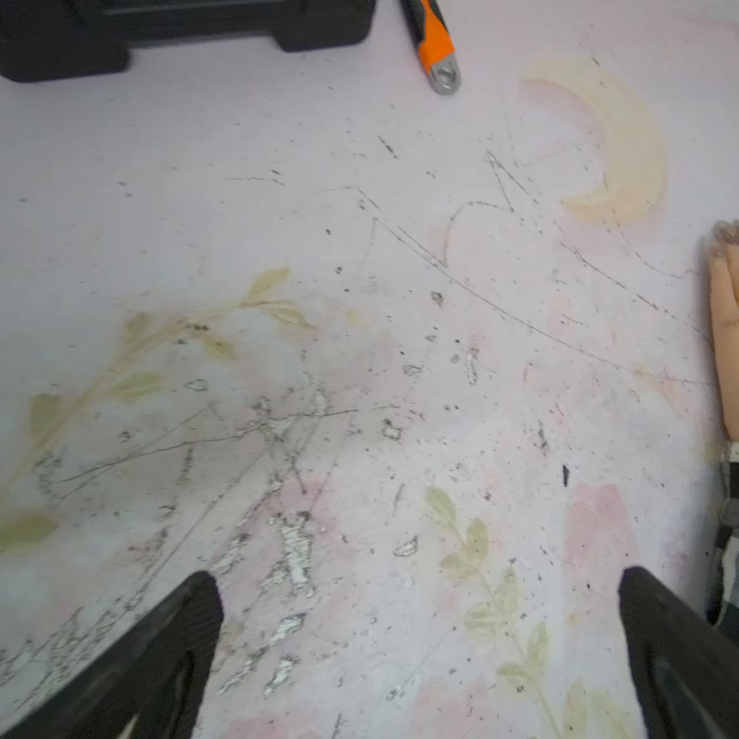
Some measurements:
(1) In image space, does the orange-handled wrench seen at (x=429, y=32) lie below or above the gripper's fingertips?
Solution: In the picture, the orange-handled wrench seen at (x=429, y=32) is above the gripper's fingertips.
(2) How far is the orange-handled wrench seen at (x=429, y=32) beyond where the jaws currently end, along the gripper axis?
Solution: 12.6 in in the pointing direction.
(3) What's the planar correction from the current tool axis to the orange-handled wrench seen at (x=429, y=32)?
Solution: It's 0.3 in to the right and 6.0 in up in the gripper's frame.
